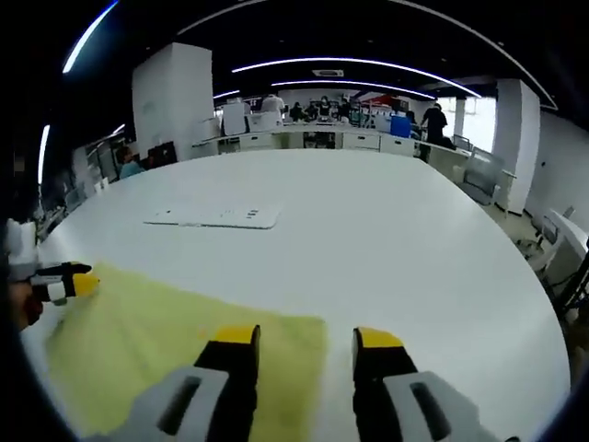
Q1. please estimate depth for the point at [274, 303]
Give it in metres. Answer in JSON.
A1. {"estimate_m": 0.166}

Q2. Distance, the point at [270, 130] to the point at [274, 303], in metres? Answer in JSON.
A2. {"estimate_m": 2.153}

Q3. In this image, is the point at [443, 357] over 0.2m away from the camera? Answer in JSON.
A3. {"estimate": false}

